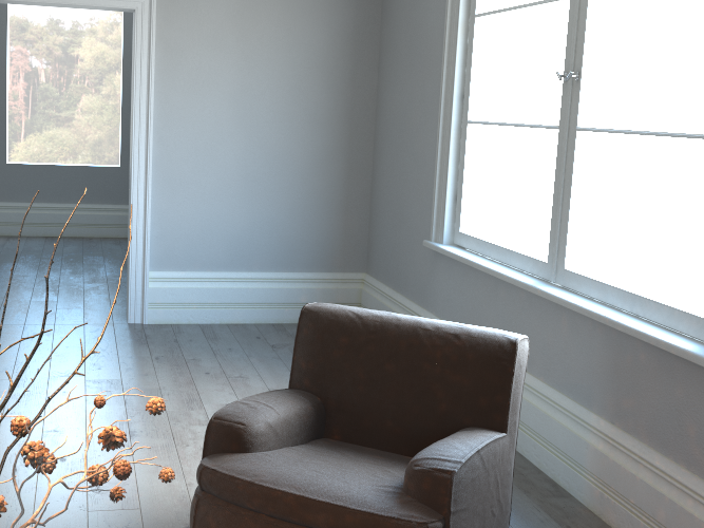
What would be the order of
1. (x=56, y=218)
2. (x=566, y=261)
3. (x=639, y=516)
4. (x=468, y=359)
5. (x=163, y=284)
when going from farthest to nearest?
1. (x=56, y=218)
2. (x=163, y=284)
3. (x=566, y=261)
4. (x=639, y=516)
5. (x=468, y=359)

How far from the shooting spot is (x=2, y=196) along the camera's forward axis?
967 cm

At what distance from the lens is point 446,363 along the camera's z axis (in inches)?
122

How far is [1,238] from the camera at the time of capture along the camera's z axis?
9541 millimetres

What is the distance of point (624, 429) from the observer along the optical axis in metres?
3.58

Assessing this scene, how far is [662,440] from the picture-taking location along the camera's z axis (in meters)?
3.36

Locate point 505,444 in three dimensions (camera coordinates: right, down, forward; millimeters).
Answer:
(480, 566, 3004)

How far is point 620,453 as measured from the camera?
140 inches

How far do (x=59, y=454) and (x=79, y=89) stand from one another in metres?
8.91

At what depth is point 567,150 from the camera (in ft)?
13.3

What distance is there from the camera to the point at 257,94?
20.4 feet

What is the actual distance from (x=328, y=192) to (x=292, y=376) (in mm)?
3275

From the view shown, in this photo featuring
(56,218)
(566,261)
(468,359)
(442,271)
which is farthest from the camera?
(56,218)

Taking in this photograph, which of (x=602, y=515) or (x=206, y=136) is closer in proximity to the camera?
(x=602, y=515)

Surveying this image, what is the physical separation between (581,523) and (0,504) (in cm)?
268

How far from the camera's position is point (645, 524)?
3.38 m

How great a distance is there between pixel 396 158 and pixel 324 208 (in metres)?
0.71

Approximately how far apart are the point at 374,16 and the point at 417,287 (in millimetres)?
1970

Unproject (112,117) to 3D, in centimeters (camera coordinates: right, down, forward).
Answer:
(-315, -192, 1210)

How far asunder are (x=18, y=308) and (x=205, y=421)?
265 cm

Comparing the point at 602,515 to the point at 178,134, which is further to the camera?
the point at 178,134

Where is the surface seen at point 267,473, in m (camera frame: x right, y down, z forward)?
(-0.24, 0.60, 2.68)
